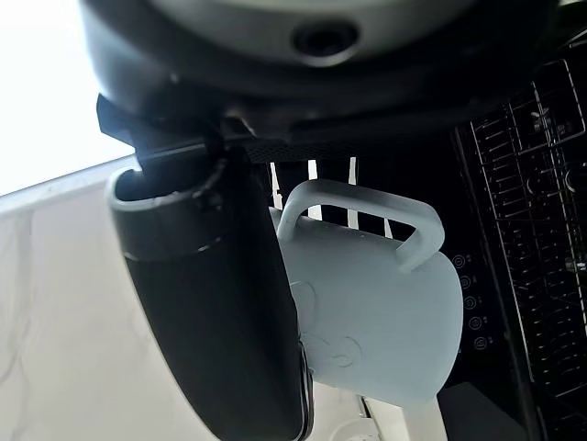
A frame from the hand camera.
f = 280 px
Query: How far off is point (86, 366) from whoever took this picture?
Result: Approximately 555 mm.
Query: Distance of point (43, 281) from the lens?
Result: Approximately 551 mm.
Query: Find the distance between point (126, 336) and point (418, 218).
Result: Approximately 628 mm.
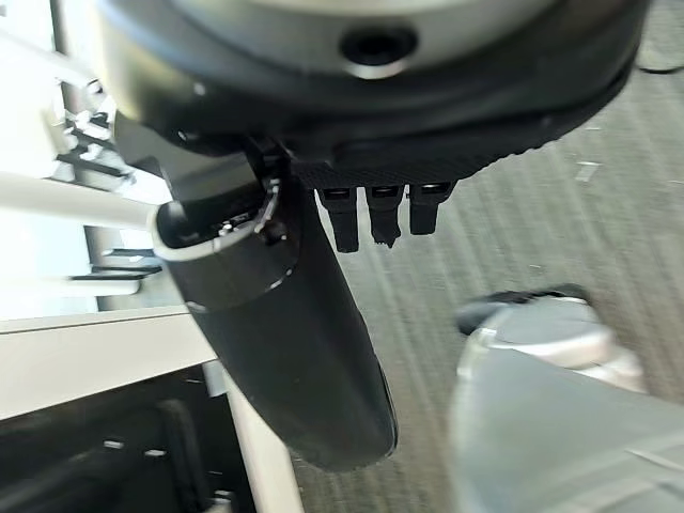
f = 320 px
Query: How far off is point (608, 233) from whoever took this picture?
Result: Approximately 514 mm.
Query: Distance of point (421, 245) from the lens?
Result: Approximately 608 mm.
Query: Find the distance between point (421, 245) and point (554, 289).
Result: Approximately 228 mm.
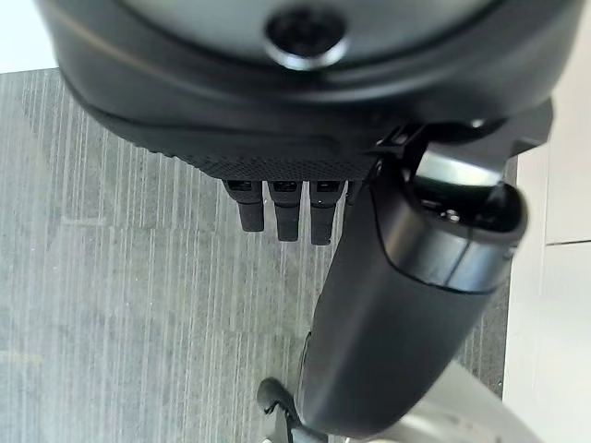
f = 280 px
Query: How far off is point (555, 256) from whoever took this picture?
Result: Approximately 427 mm.
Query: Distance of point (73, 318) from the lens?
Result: Approximately 666 mm.
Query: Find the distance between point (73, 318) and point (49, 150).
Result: Approximately 425 mm.
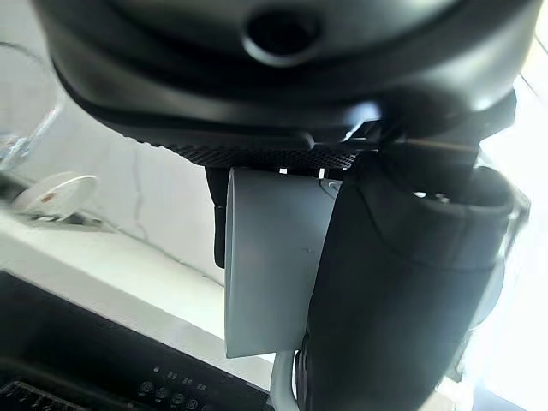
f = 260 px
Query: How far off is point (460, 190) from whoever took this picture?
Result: Approximately 61 mm.
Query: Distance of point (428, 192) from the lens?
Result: Approximately 62 mm.
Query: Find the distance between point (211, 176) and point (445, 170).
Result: Approximately 94 mm.
